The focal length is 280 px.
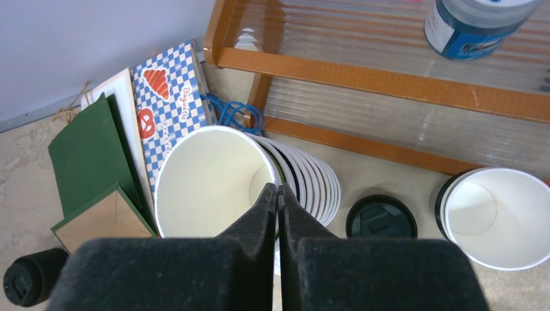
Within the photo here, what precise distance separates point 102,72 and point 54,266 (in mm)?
365

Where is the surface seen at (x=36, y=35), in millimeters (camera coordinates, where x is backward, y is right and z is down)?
(-399, -349, -178)

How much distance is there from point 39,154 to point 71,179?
0.134m

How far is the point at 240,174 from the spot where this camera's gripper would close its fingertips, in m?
0.088

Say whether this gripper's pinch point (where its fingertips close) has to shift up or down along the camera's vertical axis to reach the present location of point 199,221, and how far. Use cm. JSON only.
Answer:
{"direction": "down", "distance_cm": 2.9}

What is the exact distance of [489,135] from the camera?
356mm

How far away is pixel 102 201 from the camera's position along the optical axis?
0.438m

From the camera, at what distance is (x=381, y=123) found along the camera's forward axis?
39.2cm

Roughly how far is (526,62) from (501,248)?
23.3 centimetres

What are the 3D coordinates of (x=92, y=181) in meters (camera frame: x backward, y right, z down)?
(-0.487, -0.328, 0.038)

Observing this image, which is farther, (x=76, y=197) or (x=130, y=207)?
(x=76, y=197)

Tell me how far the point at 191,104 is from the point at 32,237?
460 millimetres

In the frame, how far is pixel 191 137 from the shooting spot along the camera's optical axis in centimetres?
17.3

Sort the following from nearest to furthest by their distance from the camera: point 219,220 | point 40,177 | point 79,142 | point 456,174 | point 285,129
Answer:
point 219,220 < point 456,174 < point 285,129 < point 79,142 < point 40,177

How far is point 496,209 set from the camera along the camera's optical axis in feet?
1.029

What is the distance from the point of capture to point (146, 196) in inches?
17.77

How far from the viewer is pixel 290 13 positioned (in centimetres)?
42.2

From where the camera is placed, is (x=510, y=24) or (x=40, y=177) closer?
(x=510, y=24)

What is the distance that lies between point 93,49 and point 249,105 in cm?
28.8

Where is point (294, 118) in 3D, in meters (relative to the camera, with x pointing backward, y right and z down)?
(-0.425, 0.021, -0.063)

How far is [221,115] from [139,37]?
0.181 m

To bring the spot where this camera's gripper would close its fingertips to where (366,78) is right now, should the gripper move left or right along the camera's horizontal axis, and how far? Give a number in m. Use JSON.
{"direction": "right", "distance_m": 0.079}

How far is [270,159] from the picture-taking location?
0.514 ft

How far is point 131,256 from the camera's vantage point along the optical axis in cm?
3.3

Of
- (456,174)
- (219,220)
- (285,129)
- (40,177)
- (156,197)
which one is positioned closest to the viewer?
(156,197)

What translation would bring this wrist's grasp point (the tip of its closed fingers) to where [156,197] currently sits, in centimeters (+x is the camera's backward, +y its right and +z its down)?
(-3.1, -7.8, 0.9)

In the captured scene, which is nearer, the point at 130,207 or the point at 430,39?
the point at 430,39
